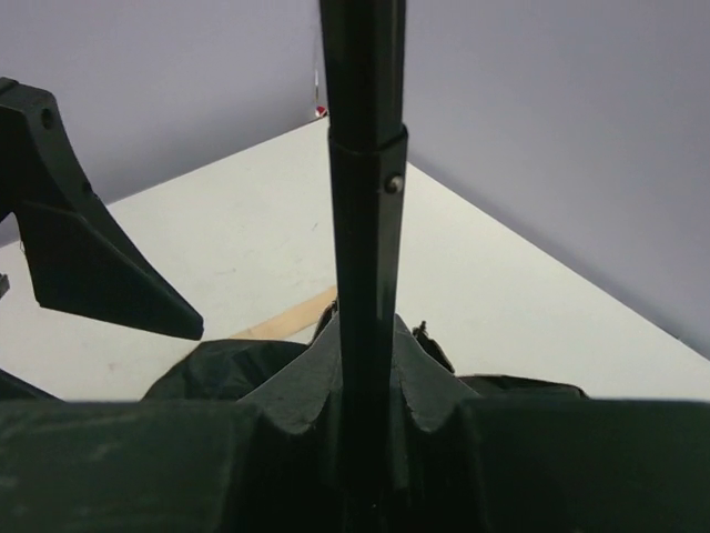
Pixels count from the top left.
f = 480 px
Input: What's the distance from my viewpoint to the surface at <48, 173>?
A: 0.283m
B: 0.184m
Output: B
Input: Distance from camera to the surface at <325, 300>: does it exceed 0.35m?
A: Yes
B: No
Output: A
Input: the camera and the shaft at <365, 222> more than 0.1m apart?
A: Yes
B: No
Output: B
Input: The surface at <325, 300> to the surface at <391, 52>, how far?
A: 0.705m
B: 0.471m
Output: B
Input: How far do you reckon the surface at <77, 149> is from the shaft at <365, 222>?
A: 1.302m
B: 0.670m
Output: B
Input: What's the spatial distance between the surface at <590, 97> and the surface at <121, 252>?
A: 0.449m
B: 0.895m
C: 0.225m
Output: A
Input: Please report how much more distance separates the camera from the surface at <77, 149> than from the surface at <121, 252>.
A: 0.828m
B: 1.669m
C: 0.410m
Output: C
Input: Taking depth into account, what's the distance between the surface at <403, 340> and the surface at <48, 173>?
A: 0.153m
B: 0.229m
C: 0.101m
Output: A
